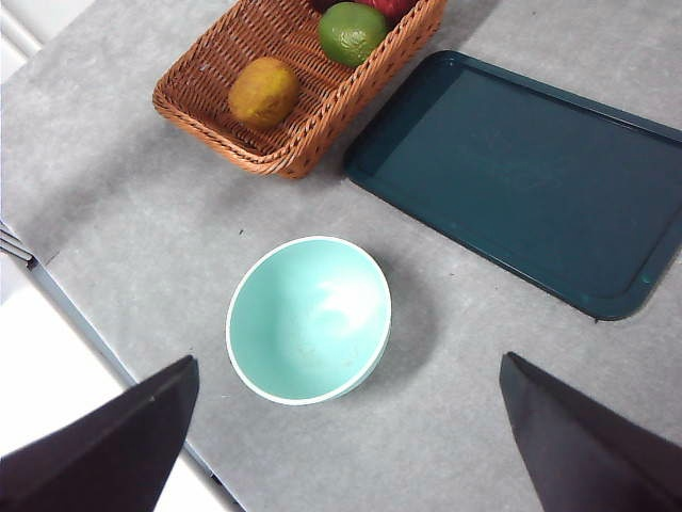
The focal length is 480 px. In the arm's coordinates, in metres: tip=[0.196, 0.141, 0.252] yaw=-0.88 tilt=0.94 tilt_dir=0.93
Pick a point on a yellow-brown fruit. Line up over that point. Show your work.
Yellow-brown fruit: at (263, 93)
Where the gripper would land: (453, 473)
Offset right in the image: about -0.134 m
Offset up in the image: about 0.317 m
Image right, in the arm's axes = (cos(yaw), sin(yaw)) = (cos(-0.88), sin(-0.88)) = (0.637, -0.771)
Image up, in the arm's axes = (-sin(yaw), cos(yaw)) = (0.771, 0.637)
Move = offset right * image right + offset up * image up = -0.134 * (0.637, -0.771) + 0.317 * (0.771, 0.637) = (0.159, 0.305) m
Target = tip + move = (0.196, 0.141) + (0.159, 0.305) = (0.355, 0.446) m
Length of the move = sqrt(0.159^2 + 0.305^2) = 0.344 m
Lined up to begin with (within 0.02 m)? 0.344 >= 0.02, so no
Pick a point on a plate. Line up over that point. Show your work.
Plate: at (522, 171)
Where the gripper would land: (453, 473)
Offset right in the image: about 0.079 m
Offset up in the image: about 0.221 m
Image right, in the arm's axes = (cos(yaw), sin(yaw)) = (cos(-0.88), sin(-0.88)) = (0.637, -0.771)
Image up, in the arm's axes = (-sin(yaw), cos(yaw)) = (0.771, 0.637)
Move = offset right * image right + offset up * image up = 0.079 * (0.637, -0.771) + 0.221 * (0.771, 0.637) = (0.221, 0.080) m
Target = tip + move = (0.196, 0.141) + (0.221, 0.080) = (0.417, 0.221) m
Length of the move = sqrt(0.221^2 + 0.080^2) = 0.235 m
Lined up to begin with (within 0.02 m)? 0.235 >= 0.02, so no
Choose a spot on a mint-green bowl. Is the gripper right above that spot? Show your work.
Mint-green bowl: at (309, 317)
Where the gripper would land: (453, 473)
Offset right in the image: about -0.102 m
Offset up in the image: about 0.115 m
Image right, in the arm's axes = (cos(yaw), sin(yaw)) = (cos(-0.88), sin(-0.88)) = (0.637, -0.771)
Image up, in the arm's axes = (-sin(yaw), cos(yaw)) = (0.771, 0.637)
Move = offset right * image right + offset up * image up = -0.102 * (0.637, -0.771) + 0.115 * (0.771, 0.637) = (0.024, 0.152) m
Target = tip + move = (0.196, 0.141) + (0.024, 0.152) = (0.220, 0.293) m
Length of the move = sqrt(0.024^2 + 0.152^2) = 0.154 m
Lined up (within 0.02 m)? 0.154 >= 0.02, so no
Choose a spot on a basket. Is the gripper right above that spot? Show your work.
Basket: at (288, 160)
Where the gripper would land: (453, 473)
Offset right in the image: about -0.101 m
Offset up in the image: about 0.226 m
Image right, in the arm's axes = (cos(yaw), sin(yaw)) = (cos(-0.88), sin(-0.88)) = (0.637, -0.771)
Image up, in the arm's axes = (-sin(yaw), cos(yaw)) = (0.771, 0.637)
Move = offset right * image right + offset up * image up = -0.101 * (0.637, -0.771) + 0.226 * (0.771, 0.637) = (0.110, 0.222) m
Target = tip + move = (0.196, 0.141) + (0.110, 0.222) = (0.306, 0.363) m
Length of the move = sqrt(0.110^2 + 0.222^2) = 0.248 m
Lined up (within 0.02 m)? 0.248 >= 0.02, so no
